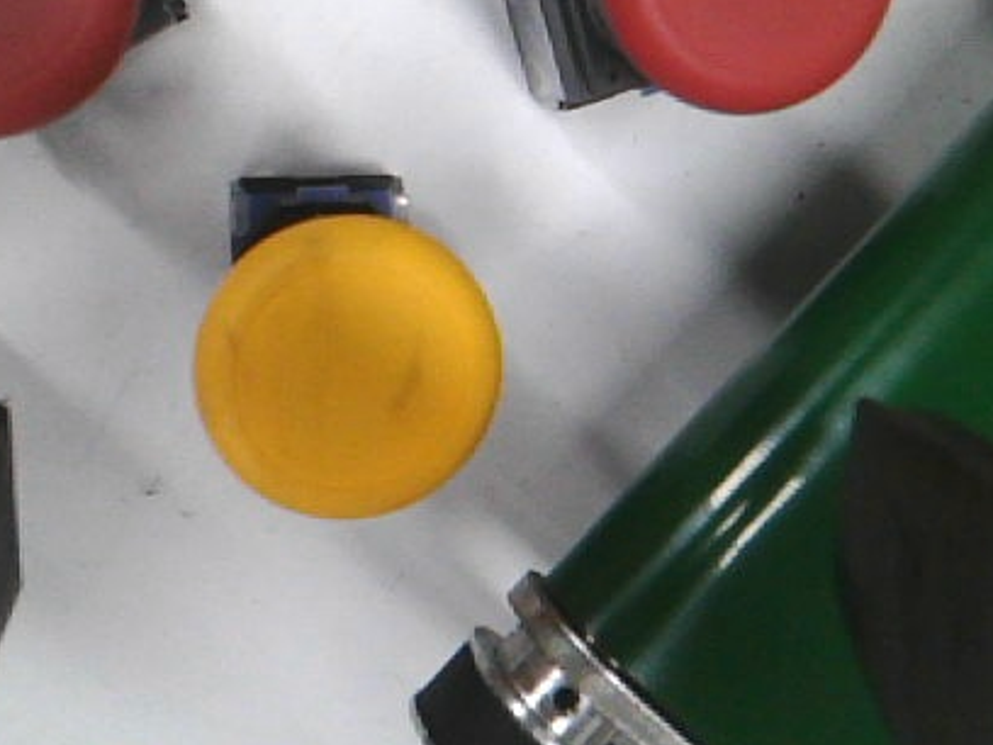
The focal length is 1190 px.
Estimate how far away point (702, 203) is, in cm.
23.0
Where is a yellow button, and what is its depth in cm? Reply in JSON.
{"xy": [346, 368], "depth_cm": 14.7}
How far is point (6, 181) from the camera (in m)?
0.208
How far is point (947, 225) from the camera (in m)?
0.169
